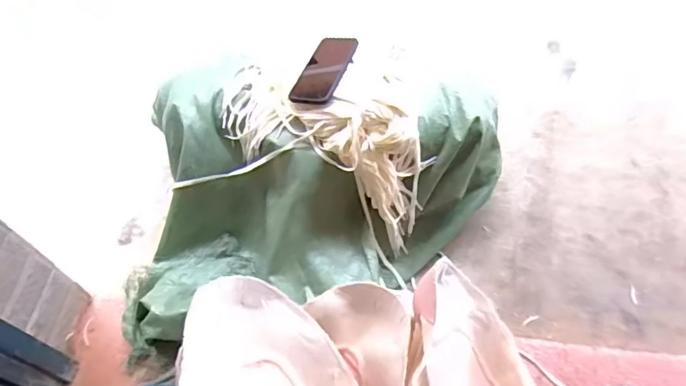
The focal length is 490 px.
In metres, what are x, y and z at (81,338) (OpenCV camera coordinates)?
(-0.518, 0.288, 0.977)

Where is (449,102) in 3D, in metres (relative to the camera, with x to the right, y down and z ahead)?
(0.195, -0.165, 0.899)

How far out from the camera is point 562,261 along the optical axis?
1015 millimetres

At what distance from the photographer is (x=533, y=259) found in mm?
1040

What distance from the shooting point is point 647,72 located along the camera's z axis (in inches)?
58.41

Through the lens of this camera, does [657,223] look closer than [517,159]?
Yes

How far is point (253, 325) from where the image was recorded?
18.31 inches

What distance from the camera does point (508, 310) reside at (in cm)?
95.2

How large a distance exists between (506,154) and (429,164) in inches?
14.76

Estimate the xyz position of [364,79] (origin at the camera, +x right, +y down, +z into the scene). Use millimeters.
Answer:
(39, -207, 900)

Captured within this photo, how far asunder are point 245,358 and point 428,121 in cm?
59.0

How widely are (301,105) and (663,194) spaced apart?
0.840 meters

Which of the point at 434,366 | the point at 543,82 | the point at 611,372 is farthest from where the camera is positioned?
the point at 543,82

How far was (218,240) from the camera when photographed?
101.5 cm

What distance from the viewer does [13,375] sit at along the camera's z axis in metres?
0.792

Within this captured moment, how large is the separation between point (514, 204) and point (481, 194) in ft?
0.445

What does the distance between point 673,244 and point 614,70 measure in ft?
2.058

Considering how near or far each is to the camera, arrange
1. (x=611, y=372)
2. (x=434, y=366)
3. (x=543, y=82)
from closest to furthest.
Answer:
(x=434, y=366)
(x=611, y=372)
(x=543, y=82)

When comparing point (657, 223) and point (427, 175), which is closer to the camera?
point (427, 175)

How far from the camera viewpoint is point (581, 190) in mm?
1139

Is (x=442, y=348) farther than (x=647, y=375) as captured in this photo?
No

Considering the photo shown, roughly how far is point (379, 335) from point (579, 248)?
757 mm

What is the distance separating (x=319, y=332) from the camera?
0.451 m
